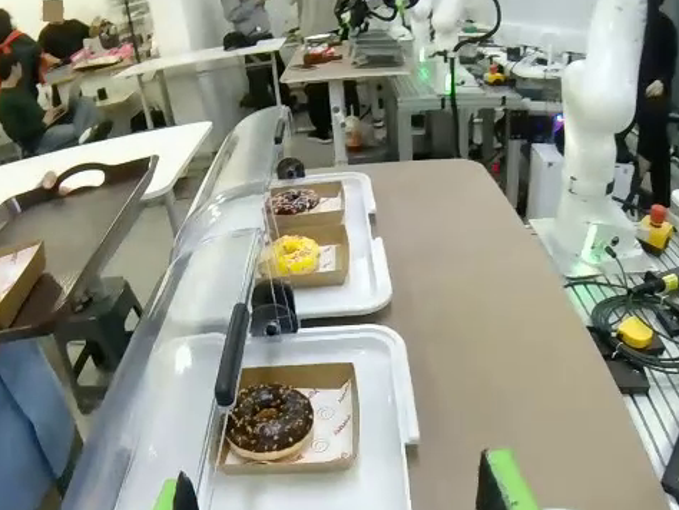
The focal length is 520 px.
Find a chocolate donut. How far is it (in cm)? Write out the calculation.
Pixel: (270, 424)
Edge pixels: (228, 422), (312, 422)
Apparent size = 312 − 228 = 84 px
True size ≈ 8.5 cm
Depth = focal length × true size / apparent size = 520 × 8.5 / 84 = 52.6 cm
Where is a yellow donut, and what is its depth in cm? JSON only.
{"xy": [292, 252], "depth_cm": 76.3}
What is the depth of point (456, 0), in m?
2.169
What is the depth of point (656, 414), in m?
0.632
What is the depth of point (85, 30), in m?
3.821
